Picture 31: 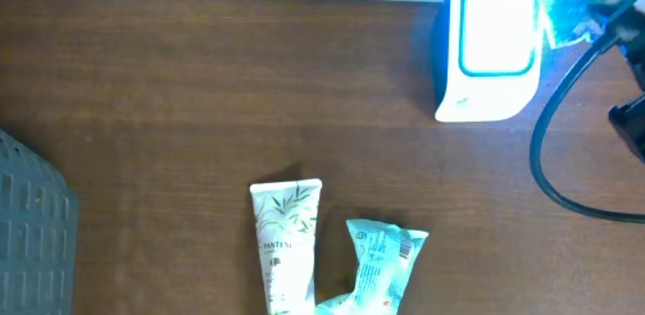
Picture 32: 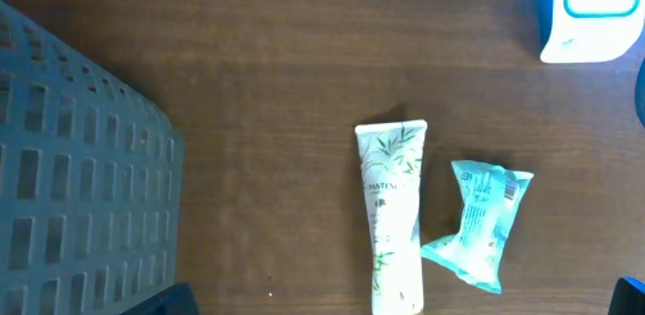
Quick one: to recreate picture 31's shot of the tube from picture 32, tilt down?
No

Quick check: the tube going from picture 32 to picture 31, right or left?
Left

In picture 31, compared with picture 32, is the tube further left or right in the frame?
Left

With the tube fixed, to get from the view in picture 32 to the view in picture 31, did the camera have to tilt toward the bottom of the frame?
No

